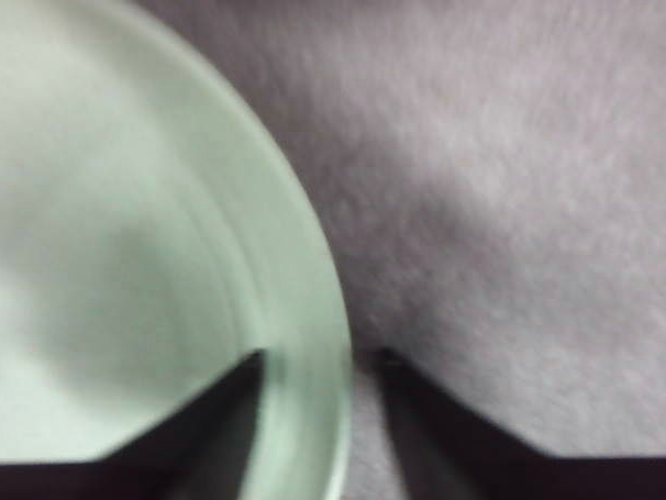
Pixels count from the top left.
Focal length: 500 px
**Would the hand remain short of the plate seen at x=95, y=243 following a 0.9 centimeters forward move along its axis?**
yes

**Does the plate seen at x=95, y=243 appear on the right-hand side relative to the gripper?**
no

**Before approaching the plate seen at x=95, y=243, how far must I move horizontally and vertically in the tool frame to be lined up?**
6.4 centimeters left, 2.7 centimeters up

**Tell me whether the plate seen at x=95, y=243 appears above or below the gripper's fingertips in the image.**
above

